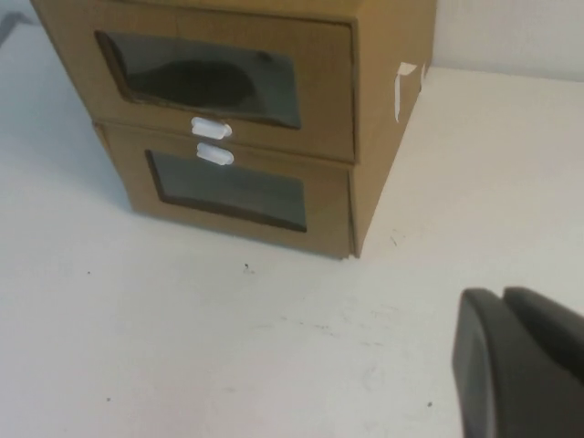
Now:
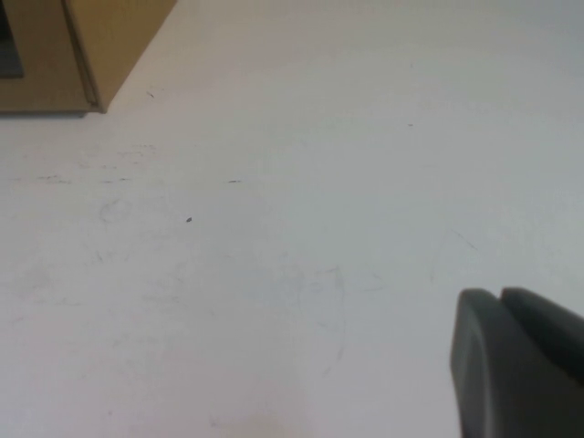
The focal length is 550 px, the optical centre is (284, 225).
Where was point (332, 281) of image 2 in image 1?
out of view
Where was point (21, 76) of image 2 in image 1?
[305, 230]
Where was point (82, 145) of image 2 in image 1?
[343, 294]
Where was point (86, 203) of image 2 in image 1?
[352, 364]
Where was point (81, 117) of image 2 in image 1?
[340, 259]
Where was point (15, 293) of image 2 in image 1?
out of view
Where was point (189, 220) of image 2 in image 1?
[430, 404]
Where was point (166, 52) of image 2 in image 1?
[404, 181]
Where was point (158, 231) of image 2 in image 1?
[406, 410]
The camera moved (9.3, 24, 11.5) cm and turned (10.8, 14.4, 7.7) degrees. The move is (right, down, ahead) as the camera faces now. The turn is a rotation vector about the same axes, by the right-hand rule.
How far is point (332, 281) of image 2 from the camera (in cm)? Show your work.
In image 1: out of view, so can't triangulate
Depth by eye ≈ 30.5 cm
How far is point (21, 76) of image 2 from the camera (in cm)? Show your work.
In image 1: (305, 230)
Lens distortion: small
With the camera's turn undone = (305, 230) rotated by (-10.8, -14.4, -7.7) degrees = (172, 343)
Disparity in y = 343 - 76 = 267 px
Pixels from centre = 343 - 225 = 118 px
Depth = (focal length · move down - pixels from centre · move ahead) / disparity = (550 · 24 - 118 · 11.5) / 267 = (13200 - 1357) / 267 = 11843 / 267 = 44.4 cm
